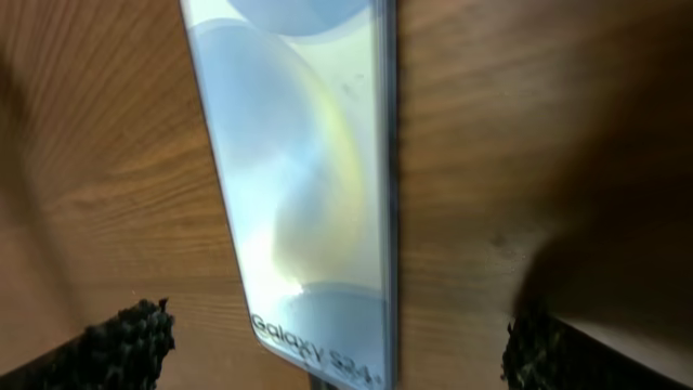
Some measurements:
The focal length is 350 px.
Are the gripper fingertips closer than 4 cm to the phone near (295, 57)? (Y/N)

N

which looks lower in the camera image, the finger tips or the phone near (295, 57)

the finger tips

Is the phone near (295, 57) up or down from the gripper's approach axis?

up

